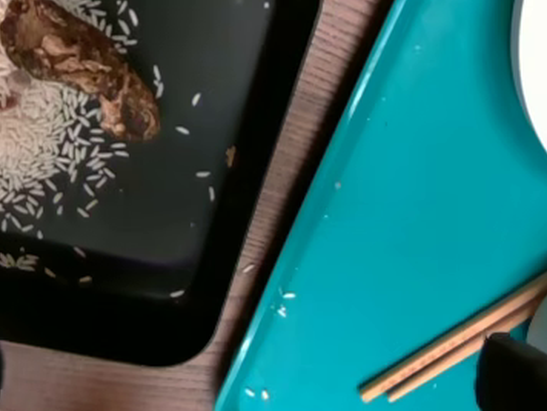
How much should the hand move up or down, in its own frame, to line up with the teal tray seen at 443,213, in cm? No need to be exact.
Down by 6 centimeters
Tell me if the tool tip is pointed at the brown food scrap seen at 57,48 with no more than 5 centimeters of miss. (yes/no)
No
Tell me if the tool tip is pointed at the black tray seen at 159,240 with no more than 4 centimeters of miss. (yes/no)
No
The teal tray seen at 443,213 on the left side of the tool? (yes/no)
No
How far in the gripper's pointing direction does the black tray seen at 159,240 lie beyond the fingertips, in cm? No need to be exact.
13 centimeters
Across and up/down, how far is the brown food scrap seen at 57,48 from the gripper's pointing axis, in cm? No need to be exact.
Left by 7 centimeters, up by 3 centimeters
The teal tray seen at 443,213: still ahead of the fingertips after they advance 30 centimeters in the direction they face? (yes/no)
No
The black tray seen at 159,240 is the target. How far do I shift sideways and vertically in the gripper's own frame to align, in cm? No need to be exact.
Left by 4 centimeters, down by 6 centimeters
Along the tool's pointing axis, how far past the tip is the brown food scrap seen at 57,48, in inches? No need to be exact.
5 inches
